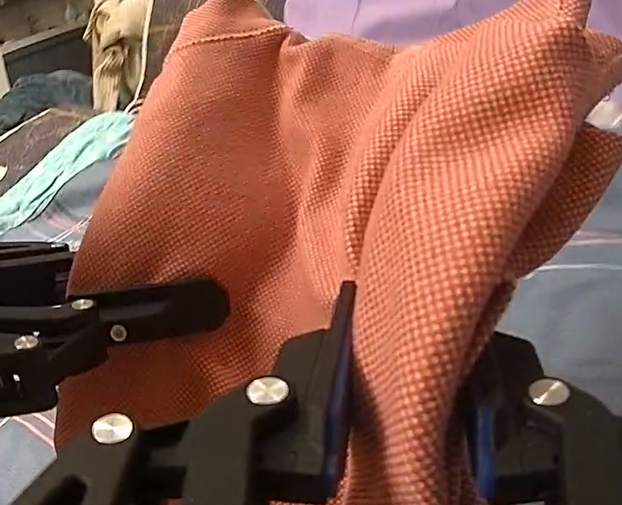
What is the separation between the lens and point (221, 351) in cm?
17.3

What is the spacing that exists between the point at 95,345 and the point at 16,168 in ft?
3.34

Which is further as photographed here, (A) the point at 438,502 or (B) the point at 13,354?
(B) the point at 13,354

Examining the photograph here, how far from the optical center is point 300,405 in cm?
9.0

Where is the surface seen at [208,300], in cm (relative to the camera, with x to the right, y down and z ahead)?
(-3.4, 1.6, 16.8)

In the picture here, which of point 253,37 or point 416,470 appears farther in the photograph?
point 253,37

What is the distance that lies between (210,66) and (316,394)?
0.15 meters

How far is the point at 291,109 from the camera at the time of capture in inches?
7.19

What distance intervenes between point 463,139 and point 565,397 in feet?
0.18

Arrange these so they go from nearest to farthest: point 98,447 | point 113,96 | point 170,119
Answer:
point 98,447 < point 170,119 < point 113,96

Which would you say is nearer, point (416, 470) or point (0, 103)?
point (416, 470)

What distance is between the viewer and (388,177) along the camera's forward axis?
4.46 inches

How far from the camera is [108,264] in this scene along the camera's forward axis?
16.9 centimetres

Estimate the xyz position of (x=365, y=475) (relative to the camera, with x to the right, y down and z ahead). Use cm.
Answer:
(0.9, 4.4, 9.4)

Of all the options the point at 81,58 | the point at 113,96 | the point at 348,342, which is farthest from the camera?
the point at 81,58

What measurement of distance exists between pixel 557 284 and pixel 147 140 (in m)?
0.34

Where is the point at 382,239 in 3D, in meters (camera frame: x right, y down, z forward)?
(0.015, -0.003, 0.107)

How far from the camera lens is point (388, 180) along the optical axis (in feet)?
0.37

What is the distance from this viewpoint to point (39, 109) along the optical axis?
4.201 ft

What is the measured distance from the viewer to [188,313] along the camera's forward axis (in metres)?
0.17

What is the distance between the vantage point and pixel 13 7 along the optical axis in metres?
3.29

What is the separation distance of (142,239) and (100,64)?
1591mm

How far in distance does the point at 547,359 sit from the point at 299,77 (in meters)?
0.26
